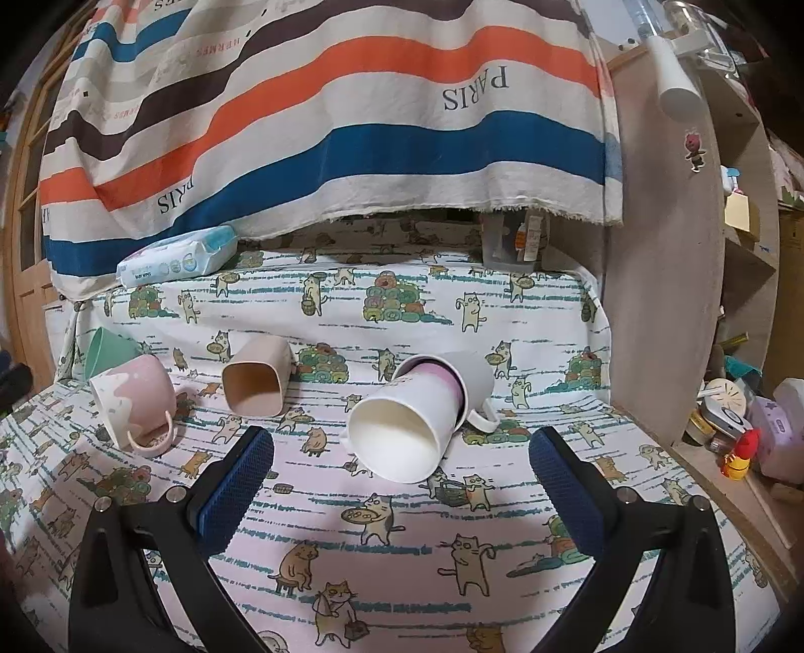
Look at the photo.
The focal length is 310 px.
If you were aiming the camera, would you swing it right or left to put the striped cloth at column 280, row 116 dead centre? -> Left
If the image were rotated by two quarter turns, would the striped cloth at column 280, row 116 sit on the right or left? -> Right
